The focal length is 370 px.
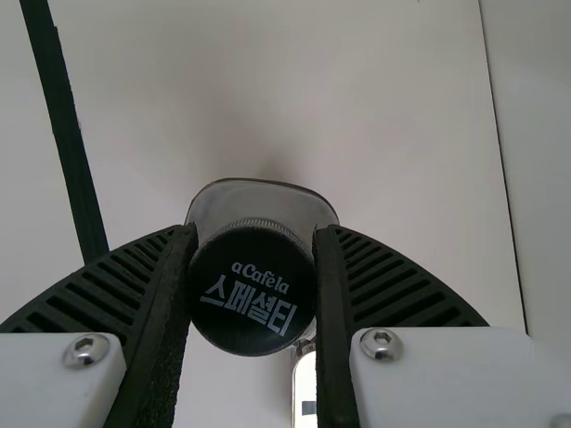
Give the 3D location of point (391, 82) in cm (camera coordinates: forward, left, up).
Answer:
(26.1, -7.6, 9.5)

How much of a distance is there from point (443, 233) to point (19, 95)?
1.050 feet

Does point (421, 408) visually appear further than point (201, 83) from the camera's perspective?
No

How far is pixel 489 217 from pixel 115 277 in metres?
0.268

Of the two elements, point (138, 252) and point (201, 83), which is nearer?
point (138, 252)

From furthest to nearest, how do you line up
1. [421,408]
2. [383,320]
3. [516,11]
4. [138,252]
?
[516,11] → [138,252] → [383,320] → [421,408]

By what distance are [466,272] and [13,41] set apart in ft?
1.199

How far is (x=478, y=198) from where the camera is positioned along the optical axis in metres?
0.272

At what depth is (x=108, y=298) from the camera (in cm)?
8.1

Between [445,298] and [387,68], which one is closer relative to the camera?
[445,298]

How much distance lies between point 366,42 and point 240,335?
0.235 m

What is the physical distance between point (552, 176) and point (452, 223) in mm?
69

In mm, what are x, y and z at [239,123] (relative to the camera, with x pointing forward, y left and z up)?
(259, 33, 64)

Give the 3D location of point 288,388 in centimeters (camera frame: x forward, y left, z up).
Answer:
(27.7, -0.2, -13.3)

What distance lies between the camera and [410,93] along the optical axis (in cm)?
26.3

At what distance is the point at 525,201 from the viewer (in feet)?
0.837

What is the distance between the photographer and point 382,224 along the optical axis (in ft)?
0.885

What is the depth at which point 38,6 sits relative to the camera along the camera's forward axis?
24.6 centimetres

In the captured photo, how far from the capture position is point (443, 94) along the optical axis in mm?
264

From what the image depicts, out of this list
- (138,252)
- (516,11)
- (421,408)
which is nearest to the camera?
(421,408)

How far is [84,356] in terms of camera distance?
60mm

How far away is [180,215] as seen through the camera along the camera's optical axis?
26.2cm

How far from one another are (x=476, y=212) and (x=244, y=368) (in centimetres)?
21.0
